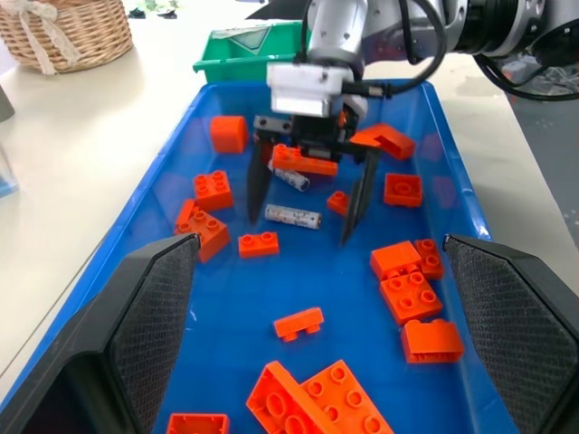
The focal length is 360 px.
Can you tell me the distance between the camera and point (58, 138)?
436 millimetres

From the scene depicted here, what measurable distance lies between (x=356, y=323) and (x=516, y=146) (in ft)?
0.913

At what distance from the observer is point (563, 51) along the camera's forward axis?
0.275 metres

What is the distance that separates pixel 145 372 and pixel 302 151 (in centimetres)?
22.0

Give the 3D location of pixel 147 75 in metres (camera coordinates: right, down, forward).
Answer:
(-0.217, -0.229, 0.548)

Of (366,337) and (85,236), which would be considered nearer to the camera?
(366,337)

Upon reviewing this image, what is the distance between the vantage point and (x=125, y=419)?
0.203ft

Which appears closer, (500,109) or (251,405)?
(251,405)

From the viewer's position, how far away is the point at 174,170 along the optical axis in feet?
0.950

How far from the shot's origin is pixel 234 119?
35.9 centimetres

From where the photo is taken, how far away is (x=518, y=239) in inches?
10.70

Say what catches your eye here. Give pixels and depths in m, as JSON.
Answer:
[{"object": "battery", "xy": [294, 216], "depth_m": 0.282}]

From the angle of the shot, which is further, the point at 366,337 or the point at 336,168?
the point at 336,168

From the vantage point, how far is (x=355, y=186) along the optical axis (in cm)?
26.3

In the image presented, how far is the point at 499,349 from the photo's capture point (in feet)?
0.249

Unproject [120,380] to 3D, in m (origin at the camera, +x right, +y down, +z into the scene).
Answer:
(-0.028, 0.027, 0.059)

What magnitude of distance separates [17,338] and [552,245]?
1.306 ft

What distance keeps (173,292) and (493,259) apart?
0.073 m
